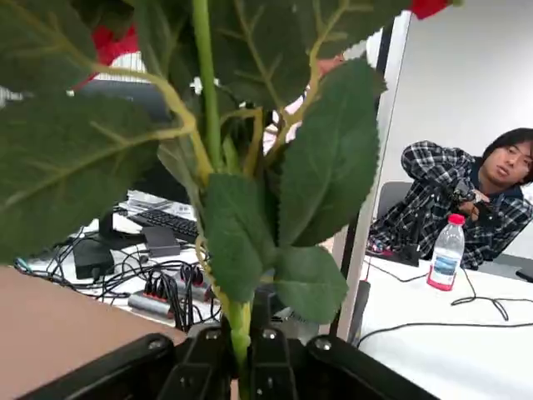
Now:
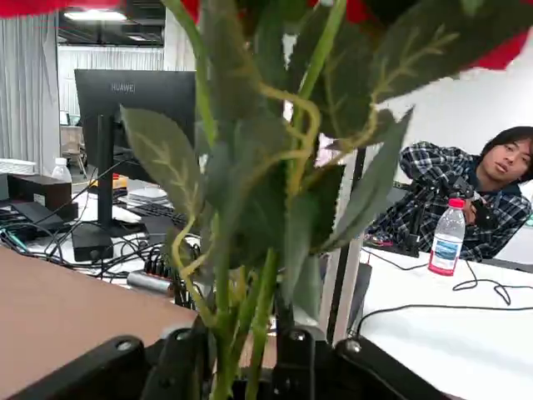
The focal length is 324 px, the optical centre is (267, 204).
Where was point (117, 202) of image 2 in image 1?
[118, 210]
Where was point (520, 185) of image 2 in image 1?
[522, 187]
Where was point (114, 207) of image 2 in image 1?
[115, 215]
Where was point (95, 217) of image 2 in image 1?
[96, 228]
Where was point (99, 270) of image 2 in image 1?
[101, 290]
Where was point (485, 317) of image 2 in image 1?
[482, 335]
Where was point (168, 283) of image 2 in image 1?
[168, 306]
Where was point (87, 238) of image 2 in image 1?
[88, 255]
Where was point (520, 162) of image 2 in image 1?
[521, 165]
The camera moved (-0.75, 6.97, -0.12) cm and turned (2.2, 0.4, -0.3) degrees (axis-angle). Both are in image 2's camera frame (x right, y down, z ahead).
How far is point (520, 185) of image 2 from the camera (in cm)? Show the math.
Same point in image 1: (522, 187)
Lens distortion: small
Corrected for the turn = (522, 187) rotated by (-2.2, -0.4, 0.3) degrees = (518, 201)
Disparity in y = 201 − 185 = 16 px
Pixels from centre = 201 − 204 = -3 px
Depth = (focal length × move down − pixels from centre × move ahead) ÷ disparity = (324 × 6.97 − (-3) × (-0.12)) ÷ 16 = (2258.28 − 0.36) ÷ 16 = 2257.92 ÷ 16 = 141.1 cm
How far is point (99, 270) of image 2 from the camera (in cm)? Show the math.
Same point in image 1: (101, 290)
Lens distortion: small
Corrected for the turn = (101, 290) rotated by (-2.2, -0.4, 0.3) degrees = (96, 303)
Disparity in y = 303 − 270 = 33 px
Pixels from centre = 303 − 204 = 99 px
Depth = (focal length × move down − pixels from centre × move ahead) ÷ disparity = (324 × 6.97 − 99 × (-0.12)) ÷ 33 = (2258.28 − (-11.88)) ÷ 33 = 2270.16 ÷ 33 = 68.8 cm
